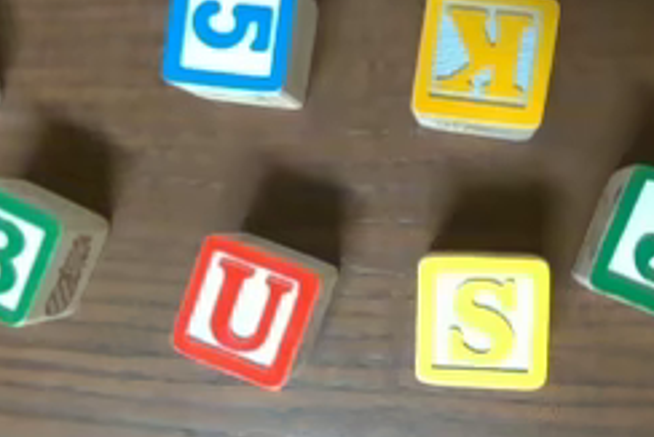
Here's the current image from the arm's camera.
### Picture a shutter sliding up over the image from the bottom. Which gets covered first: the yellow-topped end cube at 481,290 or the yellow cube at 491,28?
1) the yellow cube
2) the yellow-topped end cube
2

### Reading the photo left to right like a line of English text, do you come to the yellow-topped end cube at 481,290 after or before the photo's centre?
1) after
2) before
1

